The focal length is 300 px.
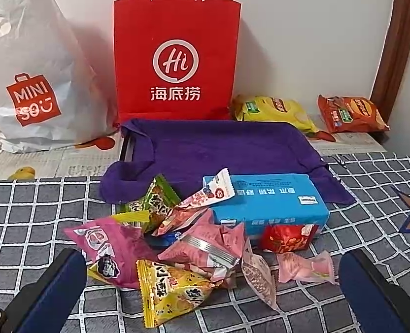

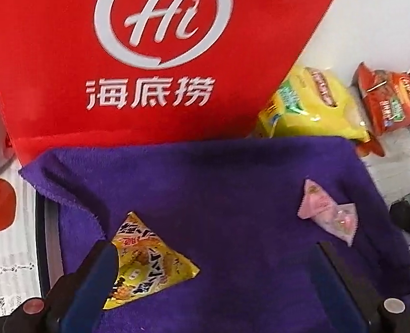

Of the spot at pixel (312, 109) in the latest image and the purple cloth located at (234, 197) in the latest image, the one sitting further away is the spot at pixel (312, 109) in the latest image.
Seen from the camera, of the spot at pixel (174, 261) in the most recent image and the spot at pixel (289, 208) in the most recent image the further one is the spot at pixel (289, 208) in the most recent image.
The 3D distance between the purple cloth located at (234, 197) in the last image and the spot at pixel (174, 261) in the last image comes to 0.10 metres.
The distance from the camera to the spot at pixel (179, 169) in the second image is 0.28 metres.
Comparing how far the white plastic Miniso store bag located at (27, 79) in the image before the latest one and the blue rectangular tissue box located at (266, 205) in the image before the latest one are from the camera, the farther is the white plastic Miniso store bag.
